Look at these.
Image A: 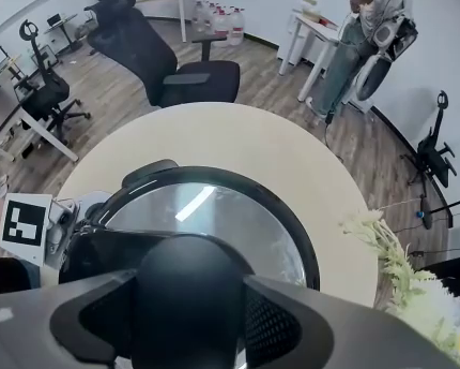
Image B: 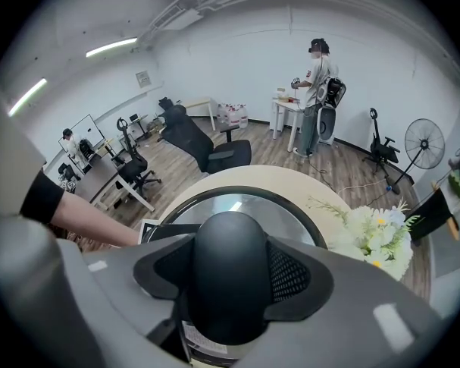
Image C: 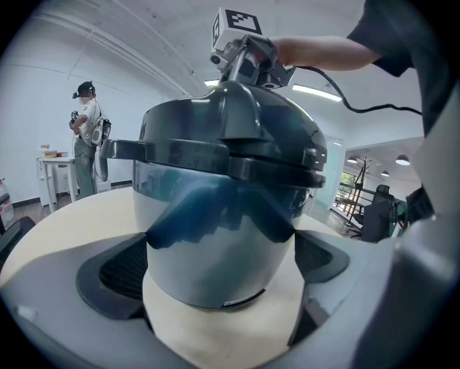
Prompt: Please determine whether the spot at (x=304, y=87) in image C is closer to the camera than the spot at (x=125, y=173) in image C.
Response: yes

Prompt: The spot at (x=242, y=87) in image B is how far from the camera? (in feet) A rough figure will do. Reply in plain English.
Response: The depth is 7 ft.

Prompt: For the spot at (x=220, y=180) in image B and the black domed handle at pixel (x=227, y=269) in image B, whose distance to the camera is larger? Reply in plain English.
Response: The spot at (x=220, y=180) in image B, by depth.

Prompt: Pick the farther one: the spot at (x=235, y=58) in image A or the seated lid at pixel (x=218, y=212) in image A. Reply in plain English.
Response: It's the spot at (x=235, y=58) in image A.

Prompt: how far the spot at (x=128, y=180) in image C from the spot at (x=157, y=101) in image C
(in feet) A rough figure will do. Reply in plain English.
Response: Close to 8 ft.

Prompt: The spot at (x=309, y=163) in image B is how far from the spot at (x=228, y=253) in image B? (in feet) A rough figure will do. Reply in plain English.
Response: About 7 ft apart.

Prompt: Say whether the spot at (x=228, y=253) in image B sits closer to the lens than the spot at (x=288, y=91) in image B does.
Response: yes

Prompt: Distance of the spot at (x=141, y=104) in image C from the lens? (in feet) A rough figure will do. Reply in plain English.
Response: 7 ft from the camera.

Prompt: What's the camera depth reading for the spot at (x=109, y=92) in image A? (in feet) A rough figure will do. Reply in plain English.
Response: Depth: 5 ft.

